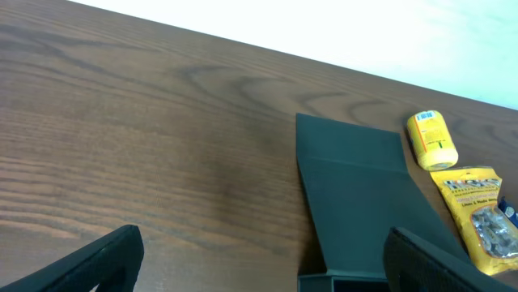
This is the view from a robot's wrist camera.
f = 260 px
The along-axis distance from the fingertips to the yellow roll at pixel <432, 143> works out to 12 inches.
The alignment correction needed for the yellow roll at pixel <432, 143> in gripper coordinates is 11 inches right and 4 inches down.
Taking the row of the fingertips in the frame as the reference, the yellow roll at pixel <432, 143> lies above it.
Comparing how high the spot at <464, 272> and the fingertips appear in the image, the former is lower.
